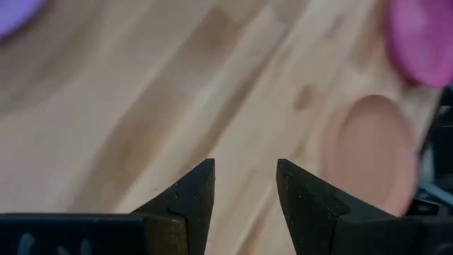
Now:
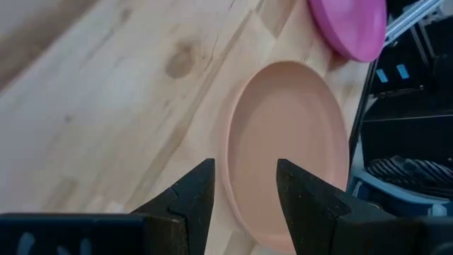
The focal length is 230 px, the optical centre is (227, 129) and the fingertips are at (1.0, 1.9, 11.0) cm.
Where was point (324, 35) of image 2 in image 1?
[400, 67]
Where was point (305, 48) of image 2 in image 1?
[383, 79]
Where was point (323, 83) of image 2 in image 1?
[396, 108]
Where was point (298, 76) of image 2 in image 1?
[379, 106]
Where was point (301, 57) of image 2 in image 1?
[380, 89]
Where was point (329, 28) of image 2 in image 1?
[404, 64]
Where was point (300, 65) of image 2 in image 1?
[381, 97]
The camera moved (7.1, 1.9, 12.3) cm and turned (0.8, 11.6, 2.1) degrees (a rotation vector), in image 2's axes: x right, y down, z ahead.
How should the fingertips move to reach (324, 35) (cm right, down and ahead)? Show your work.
Match in image 1: (400, 67)
Lens distortion: small
With the camera's turn undone = (400, 67) rotated by (-0.8, -11.6, -2.1) degrees = (334, 73)
Disparity in y = 73 - 35 = 38 px
Pixels from centre = 73 - 129 = -56 px
Depth = (focal length · move down - pixels from centre · move ahead) / disparity = (230 · 1.9 - (-56) · 12.3) / 38 = (437 - (-688.8)) / 38 = 1125.8 / 38 = 29.6 cm
Right of the camera = (x - centre x) · depth / focal length = (324 - 227) · 29.6 / 230 = 12.5 cm
Down from the camera = (y - centre y) · depth / focal length = (35 - 129) · 29.6 / 230 = -12.1 cm
Offset = (right, down, depth) - fingertips = (12.5, -12.1, 29.6) - (1.0, 1.9, 11.0) = (11.5, -14.0, 18.6) cm
Would closing now pinch that exact spot? no
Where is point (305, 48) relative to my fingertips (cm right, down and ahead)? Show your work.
Match in image 1: (383, 79)
Lens distortion: small
With the camera's turn undone = (383, 79) rotated by (-0.8, -11.6, -2.1) degrees = (321, 83)
Disparity in y = 83 - 48 = 35 px
Pixels from centre = 83 - 129 = -46 px
Depth = (focal length · move down - pixels from centre · move ahead) / disparity = (230 · 1.9 - (-46) · 12.3) / 35 = (437 - (-565.8)) / 35 = 1002.8 / 35 = 28.7 cm
Right of the camera = (x - centre x) · depth / focal length = (305 - 227) · 28.7 / 230 = 9.7 cm
Down from the camera = (y - centre y) · depth / focal length = (48 - 129) · 28.7 / 230 = -10.1 cm
Offset = (right, down, depth) - fingertips = (9.7, -10.1, 28.7) - (1.0, 1.9, 11.0) = (8.7, -12.0, 17.7) cm
Would closing now pinch that exact spot? no
